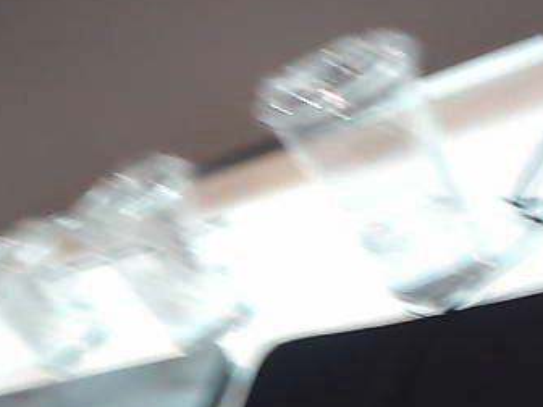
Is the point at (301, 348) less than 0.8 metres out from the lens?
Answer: yes
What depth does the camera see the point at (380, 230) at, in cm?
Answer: about 42.4 centimetres
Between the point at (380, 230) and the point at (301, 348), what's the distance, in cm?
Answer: about 9.7 centimetres
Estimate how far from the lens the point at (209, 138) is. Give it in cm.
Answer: about 82.6 centimetres
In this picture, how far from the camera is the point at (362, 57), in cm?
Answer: about 40.5 centimetres
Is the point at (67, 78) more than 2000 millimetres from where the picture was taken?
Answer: no
